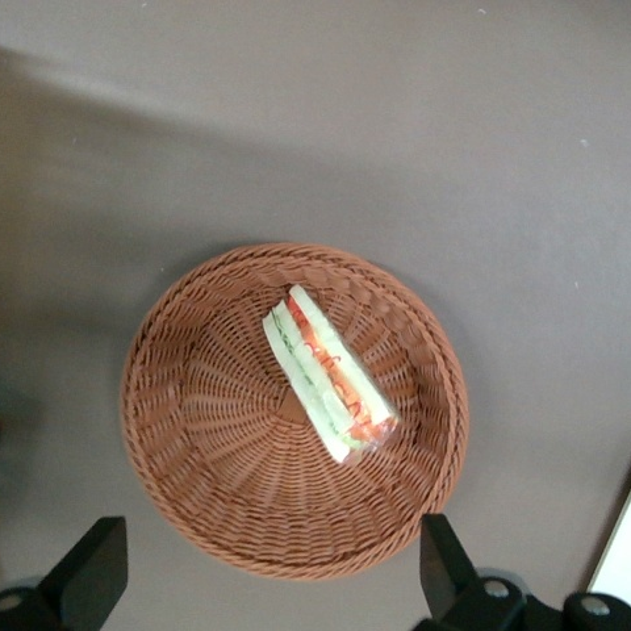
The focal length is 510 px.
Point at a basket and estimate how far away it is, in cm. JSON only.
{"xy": [230, 459], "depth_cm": 47.4}
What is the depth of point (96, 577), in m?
0.12
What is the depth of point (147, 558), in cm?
51.2
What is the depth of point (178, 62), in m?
0.44
